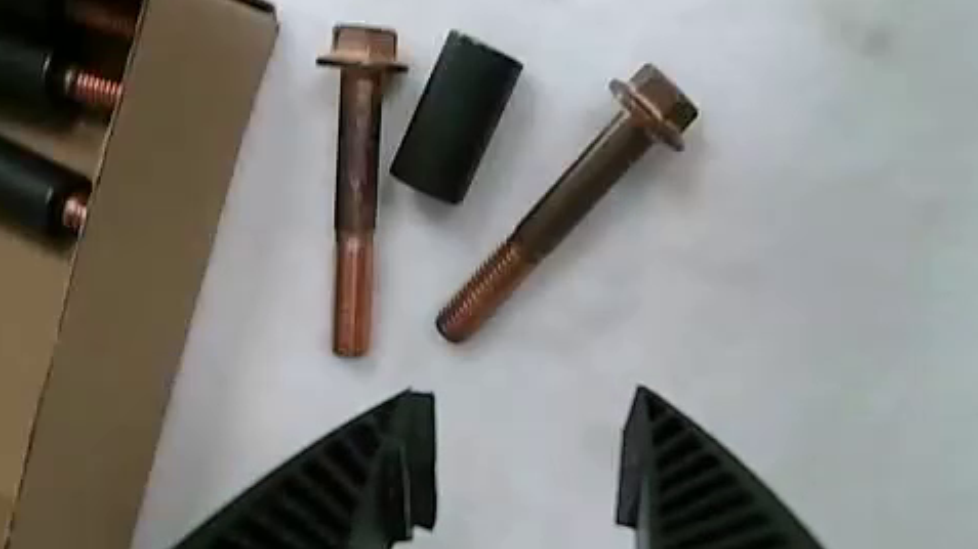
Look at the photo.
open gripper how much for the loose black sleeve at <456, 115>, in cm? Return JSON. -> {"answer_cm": 1.8}
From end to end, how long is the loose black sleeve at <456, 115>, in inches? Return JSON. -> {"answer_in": 1.4}
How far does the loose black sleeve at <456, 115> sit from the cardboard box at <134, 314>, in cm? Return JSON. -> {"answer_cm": 8.9}
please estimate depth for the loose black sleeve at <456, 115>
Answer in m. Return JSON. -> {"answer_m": 0.209}
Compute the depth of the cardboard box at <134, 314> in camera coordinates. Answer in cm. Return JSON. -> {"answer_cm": 21.8}
